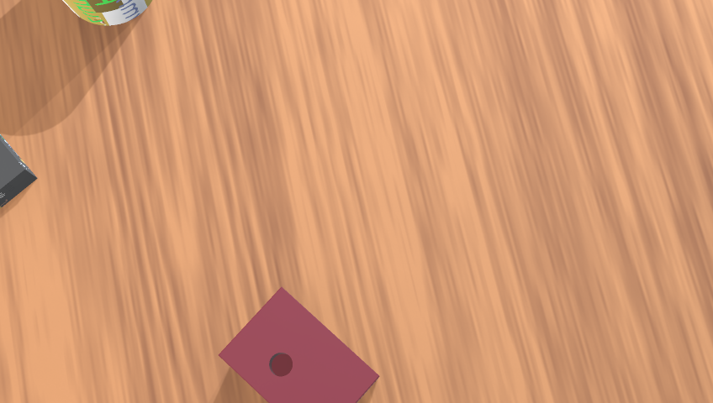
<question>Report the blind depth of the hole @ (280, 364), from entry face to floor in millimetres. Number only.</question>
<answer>12</answer>
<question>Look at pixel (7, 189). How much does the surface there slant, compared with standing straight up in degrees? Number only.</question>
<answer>1</answer>
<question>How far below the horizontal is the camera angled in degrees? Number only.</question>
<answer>77</answer>
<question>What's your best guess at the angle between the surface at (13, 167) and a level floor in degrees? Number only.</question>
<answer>0</answer>
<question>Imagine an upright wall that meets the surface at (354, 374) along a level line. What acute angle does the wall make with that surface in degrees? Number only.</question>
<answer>90</answer>
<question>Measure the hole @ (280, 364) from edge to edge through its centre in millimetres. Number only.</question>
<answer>11</answer>
